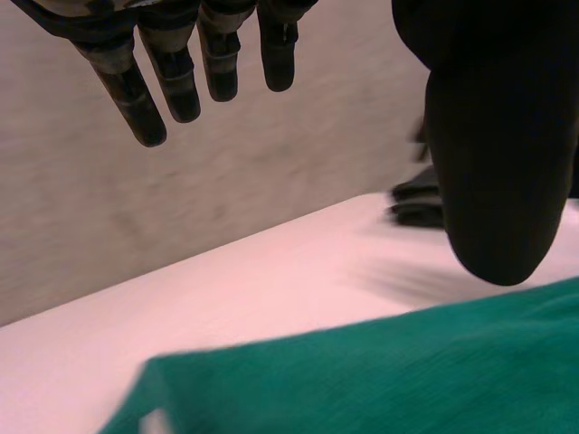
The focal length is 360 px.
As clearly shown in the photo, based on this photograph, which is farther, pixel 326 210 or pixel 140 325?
pixel 326 210

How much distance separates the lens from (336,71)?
0.88 m

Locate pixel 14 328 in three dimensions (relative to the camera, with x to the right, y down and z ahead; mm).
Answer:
(-412, 163, 527)

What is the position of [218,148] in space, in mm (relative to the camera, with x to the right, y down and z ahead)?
(-146, -145, 720)

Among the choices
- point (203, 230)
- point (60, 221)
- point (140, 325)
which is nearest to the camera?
point (140, 325)

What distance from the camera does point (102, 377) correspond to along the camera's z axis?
1.201ft

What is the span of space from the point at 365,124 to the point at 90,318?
2.568 ft

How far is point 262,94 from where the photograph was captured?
0.77 m

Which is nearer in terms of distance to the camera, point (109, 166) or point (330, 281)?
point (330, 281)

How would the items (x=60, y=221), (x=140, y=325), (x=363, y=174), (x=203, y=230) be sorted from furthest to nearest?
(x=363, y=174)
(x=203, y=230)
(x=60, y=221)
(x=140, y=325)

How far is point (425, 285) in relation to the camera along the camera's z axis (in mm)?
418

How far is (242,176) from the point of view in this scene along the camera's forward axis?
75.8 centimetres

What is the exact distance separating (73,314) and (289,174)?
0.51m

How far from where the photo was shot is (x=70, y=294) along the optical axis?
589 mm

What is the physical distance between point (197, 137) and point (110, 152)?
160mm

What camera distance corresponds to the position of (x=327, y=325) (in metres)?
0.38

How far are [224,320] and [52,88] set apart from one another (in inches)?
17.83

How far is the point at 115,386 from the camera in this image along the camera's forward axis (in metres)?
0.35

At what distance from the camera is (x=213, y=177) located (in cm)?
72.0

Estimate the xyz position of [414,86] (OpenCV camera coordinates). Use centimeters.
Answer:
(37.5, -40.4, 106.6)

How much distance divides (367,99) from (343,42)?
157 millimetres

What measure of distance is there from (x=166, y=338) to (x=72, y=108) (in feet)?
1.34

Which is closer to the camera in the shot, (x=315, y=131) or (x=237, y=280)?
(x=237, y=280)
